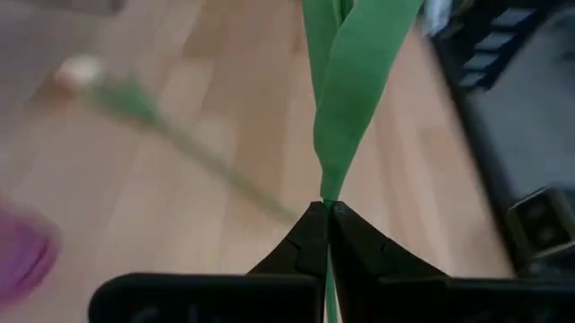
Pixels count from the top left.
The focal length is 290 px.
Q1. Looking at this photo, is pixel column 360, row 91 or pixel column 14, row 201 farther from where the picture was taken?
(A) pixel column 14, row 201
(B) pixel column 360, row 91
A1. (A) pixel column 14, row 201

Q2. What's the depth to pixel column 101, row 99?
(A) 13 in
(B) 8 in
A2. (A) 13 in

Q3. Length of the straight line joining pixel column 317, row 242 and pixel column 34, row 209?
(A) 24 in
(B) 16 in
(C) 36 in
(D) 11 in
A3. (D) 11 in

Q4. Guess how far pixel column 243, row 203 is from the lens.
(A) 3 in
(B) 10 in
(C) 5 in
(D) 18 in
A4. (B) 10 in

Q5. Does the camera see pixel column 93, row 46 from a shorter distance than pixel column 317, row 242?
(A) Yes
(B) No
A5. (B) No

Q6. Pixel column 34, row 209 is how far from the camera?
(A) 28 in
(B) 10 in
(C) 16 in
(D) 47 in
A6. (B) 10 in

